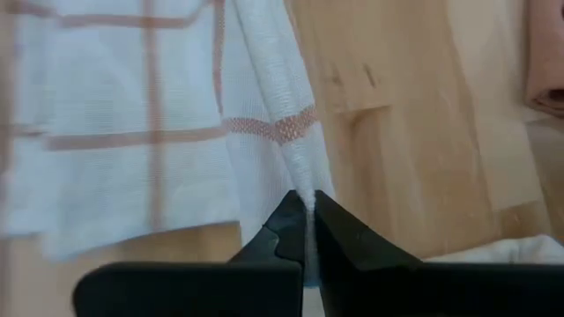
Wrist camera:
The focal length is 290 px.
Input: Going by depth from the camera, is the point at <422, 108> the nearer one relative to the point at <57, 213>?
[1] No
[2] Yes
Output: 1
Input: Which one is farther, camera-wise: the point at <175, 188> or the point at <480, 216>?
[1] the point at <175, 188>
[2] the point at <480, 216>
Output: 2
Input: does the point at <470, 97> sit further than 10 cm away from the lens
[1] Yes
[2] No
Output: 1
